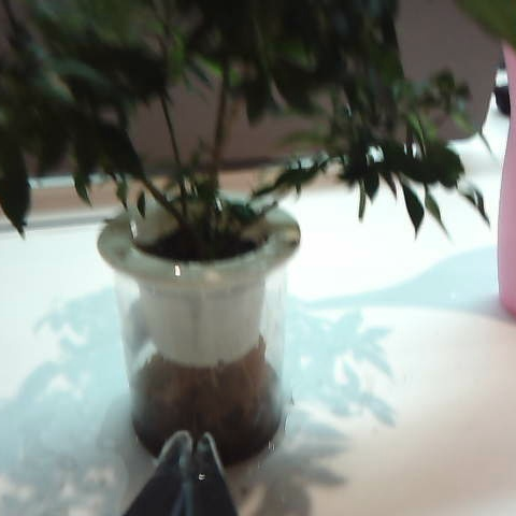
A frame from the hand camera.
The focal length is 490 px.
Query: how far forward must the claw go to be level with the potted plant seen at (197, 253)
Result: 6.8 inches
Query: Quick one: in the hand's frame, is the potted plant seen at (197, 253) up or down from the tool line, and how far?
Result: down 1.9 inches
